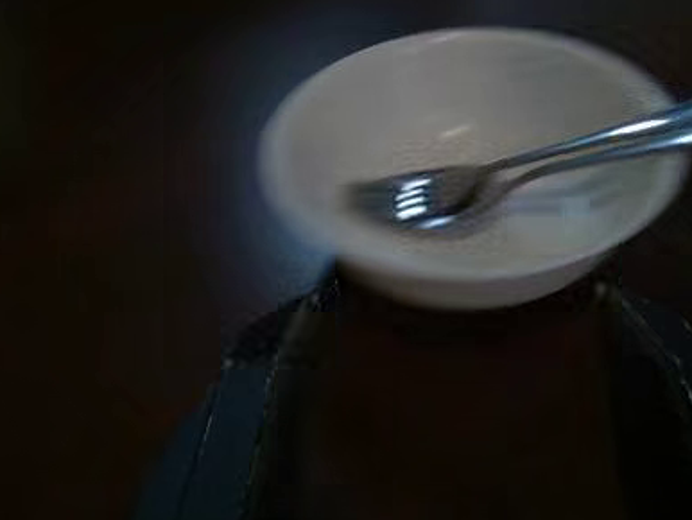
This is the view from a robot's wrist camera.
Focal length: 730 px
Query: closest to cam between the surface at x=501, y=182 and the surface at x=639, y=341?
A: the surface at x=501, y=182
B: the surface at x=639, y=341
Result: B
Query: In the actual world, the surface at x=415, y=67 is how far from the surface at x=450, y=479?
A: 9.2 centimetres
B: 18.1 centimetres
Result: B
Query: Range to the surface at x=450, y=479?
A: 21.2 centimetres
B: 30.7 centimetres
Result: A
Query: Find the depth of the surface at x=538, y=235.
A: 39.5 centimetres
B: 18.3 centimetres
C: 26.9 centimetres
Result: C
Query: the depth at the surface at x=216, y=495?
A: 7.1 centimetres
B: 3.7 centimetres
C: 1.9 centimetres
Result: A
